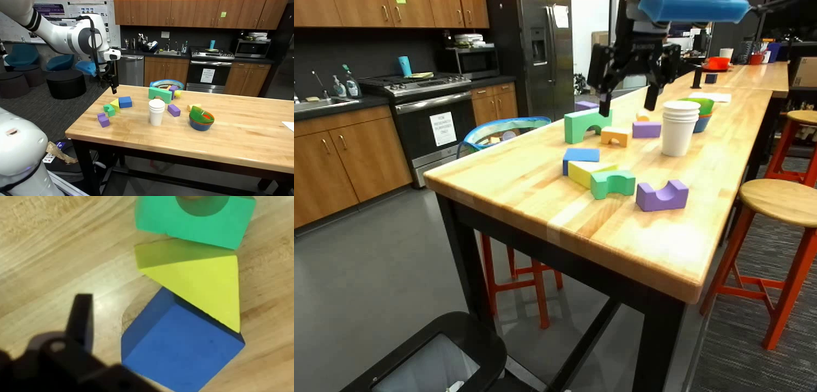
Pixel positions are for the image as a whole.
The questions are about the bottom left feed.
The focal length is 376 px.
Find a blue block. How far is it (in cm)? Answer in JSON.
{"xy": [184, 353], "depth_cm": 31.0}
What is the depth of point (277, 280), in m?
0.322
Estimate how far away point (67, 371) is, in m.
0.101
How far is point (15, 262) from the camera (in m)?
0.308
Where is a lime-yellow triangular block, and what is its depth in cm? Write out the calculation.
Position in the image: (211, 281)
Opposite edges: (181, 298), (214, 246)
Apparent size = sqrt((214 - 181)^2 + (298 - 246)^2) = 62 px
True size ≈ 4.5 cm
Depth = focal length * true size / apparent size = 376 * 4.5 / 62 = 27.3 cm
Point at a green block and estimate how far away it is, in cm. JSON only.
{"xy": [193, 225], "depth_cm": 25.5}
